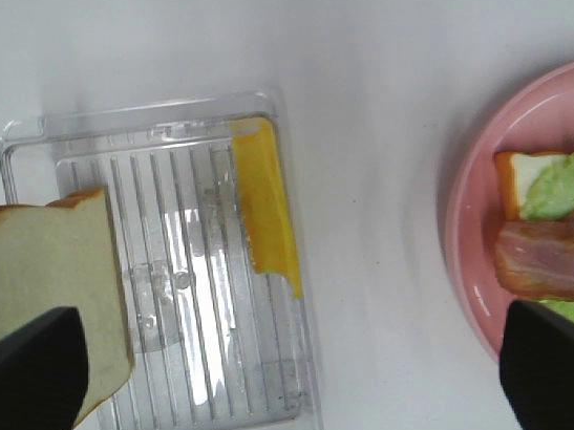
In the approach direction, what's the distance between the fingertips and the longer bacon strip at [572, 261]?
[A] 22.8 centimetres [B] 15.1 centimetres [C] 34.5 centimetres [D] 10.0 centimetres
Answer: [B] 15.1 centimetres
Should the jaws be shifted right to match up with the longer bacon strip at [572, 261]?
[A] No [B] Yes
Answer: [B] Yes
